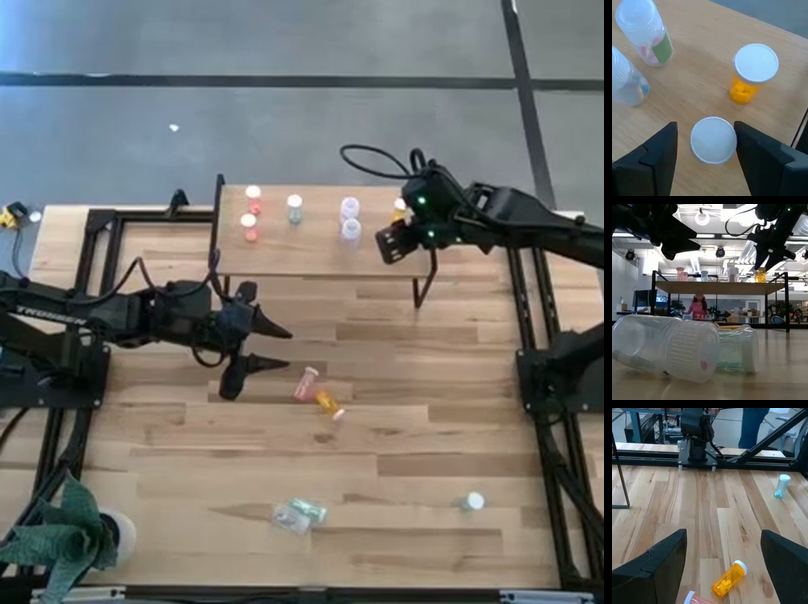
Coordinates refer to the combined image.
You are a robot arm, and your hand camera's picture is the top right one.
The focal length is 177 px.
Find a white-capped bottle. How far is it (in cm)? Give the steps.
Pixel: (714, 139)
Edge pixels: (713, 116), (713, 164)
Size in the image = 164 − 116 = 48 px
Physical size ≈ 2.5 cm
Distance from the camera = focal length × physical size ÷ size in the image = 177 × 2.5 ÷ 48 = 9.2 cm
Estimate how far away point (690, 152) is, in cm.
15.5
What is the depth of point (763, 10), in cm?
132.2
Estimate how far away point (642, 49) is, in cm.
15.0
